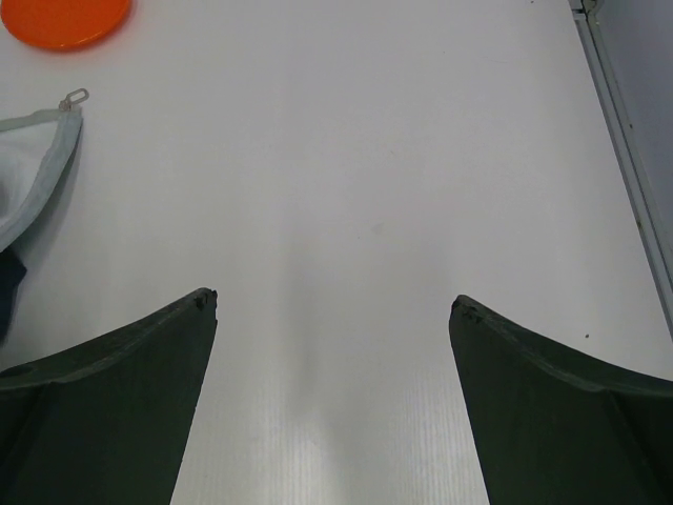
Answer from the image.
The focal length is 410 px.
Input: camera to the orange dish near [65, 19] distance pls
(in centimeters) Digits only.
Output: 48.6
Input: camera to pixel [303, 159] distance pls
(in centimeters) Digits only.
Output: 43.2
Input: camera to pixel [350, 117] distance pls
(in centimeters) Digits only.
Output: 45.1
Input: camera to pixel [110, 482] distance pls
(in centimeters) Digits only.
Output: 8.3
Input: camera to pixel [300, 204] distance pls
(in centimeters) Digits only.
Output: 41.4
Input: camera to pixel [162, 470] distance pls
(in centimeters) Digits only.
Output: 10.6
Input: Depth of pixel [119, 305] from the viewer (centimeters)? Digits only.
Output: 37.6
